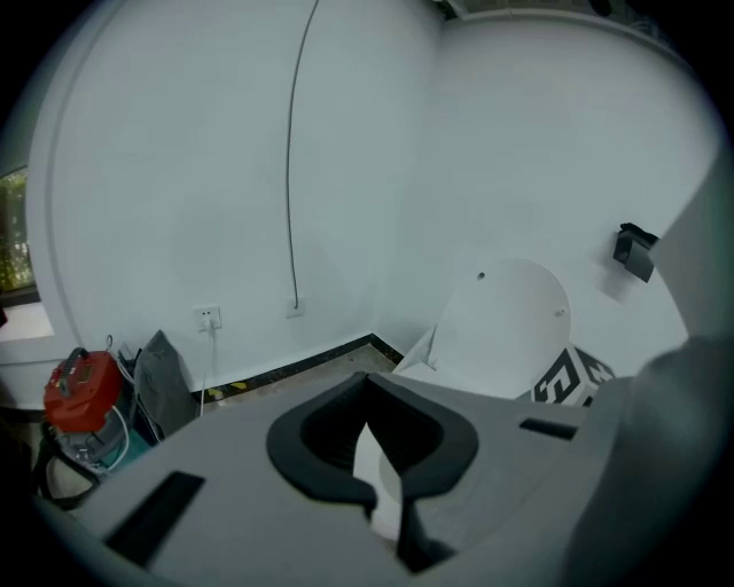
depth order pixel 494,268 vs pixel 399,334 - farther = pixel 399,334
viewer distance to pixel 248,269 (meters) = 0.514
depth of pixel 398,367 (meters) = 0.485
